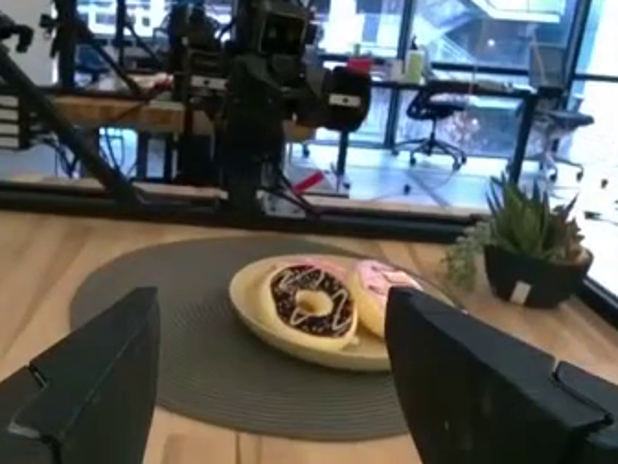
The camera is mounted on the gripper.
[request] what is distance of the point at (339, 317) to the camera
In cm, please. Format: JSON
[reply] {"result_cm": 47.6}
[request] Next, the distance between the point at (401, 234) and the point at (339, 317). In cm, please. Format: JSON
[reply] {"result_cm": 32.9}
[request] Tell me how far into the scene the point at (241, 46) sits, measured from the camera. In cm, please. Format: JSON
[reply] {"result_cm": 61.1}
